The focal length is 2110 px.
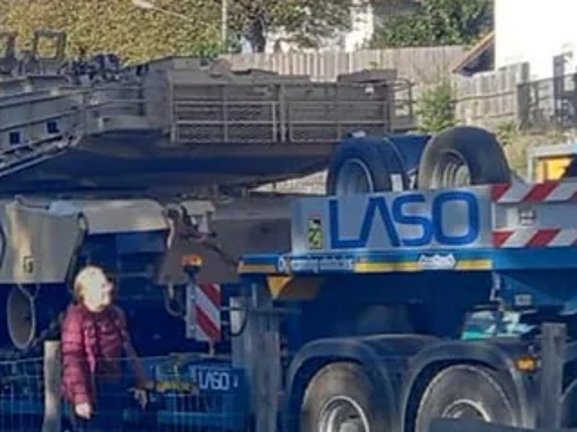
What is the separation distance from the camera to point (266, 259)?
48.3 feet

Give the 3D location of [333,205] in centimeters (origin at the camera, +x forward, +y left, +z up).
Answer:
(1392, -30, 7)

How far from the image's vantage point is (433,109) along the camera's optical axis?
130ft

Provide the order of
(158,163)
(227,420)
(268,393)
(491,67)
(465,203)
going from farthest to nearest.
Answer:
(491,67) → (158,163) → (227,420) → (465,203) → (268,393)

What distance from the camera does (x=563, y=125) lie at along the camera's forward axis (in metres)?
38.4

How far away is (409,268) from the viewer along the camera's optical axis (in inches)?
514

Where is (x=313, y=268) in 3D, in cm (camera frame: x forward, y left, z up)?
(1404, -17, -35)

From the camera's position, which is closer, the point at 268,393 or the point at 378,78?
the point at 268,393

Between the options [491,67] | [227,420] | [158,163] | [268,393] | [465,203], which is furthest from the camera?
[491,67]

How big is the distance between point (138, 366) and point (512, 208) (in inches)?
112

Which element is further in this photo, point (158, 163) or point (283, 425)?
point (158, 163)

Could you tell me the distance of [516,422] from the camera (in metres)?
11.9

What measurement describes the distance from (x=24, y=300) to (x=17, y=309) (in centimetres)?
18

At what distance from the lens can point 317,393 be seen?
13671mm

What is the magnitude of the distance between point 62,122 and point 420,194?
5.38 metres

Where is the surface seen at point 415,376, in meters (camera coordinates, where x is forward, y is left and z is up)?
(12.71, -0.76, -0.97)

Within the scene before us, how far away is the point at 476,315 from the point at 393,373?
654 millimetres

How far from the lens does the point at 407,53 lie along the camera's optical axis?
53.3 metres

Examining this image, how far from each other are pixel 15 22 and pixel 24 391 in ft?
125

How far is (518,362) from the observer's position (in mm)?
12046

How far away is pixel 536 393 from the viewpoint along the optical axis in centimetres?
1190

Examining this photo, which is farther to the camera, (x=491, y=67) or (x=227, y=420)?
(x=491, y=67)

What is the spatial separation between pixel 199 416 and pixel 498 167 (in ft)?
11.7
